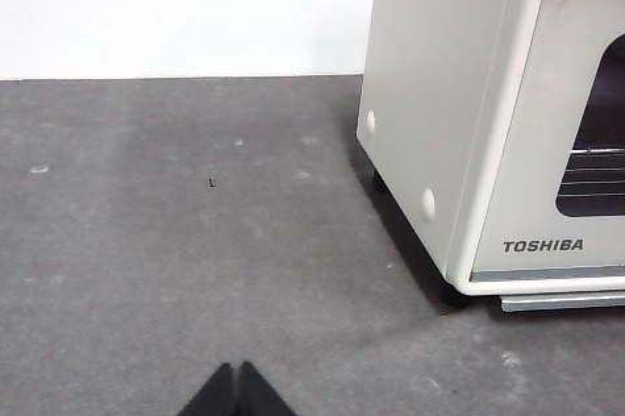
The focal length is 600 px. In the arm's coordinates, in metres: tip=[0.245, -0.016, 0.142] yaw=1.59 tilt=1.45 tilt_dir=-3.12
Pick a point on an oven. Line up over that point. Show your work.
Oven: pixel (438, 116)
Where the gripper would land: below the image
Offset right in the image ~ 0.106 m
Offset up in the image ~ 0.218 m
Image right, in the arm's axes = (cos(yaw), sin(yaw)) = (cos(1.59), sin(1.59)) = (-0.019, 1.000)
Image up, in the arm's axes = (-sin(yaw), cos(yaw)) = (-1.000, -0.019)
Move = offset right * image right + offset up * image up = 0.106 * (-0.019, 1.000) + 0.218 * (-1.000, -0.019) = (-0.220, 0.102) m
Goal = tip + move = (0.245, -0.016) + (-0.220, 0.102) = (0.025, 0.086) m
Length of the move = sqrt((-0.220)**2 + 0.102**2) = 0.242 m
Lined up before moving (within 0.02 m)? 0.242 >= 0.02, so no
